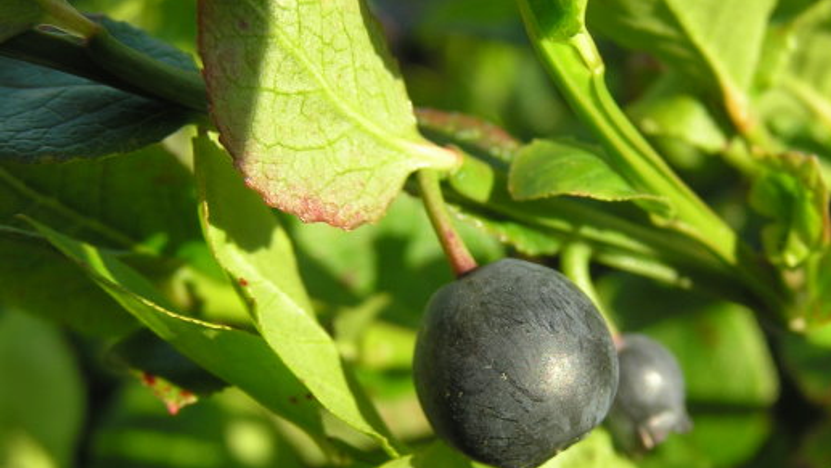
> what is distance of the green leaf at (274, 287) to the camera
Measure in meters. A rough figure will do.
Roughly 0.07 m.
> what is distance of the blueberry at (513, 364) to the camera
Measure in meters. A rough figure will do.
Roughly 0.07 m.
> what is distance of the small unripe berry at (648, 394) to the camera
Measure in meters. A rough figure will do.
Roughly 0.08 m.
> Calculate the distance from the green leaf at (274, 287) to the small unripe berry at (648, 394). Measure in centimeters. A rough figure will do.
~2 cm
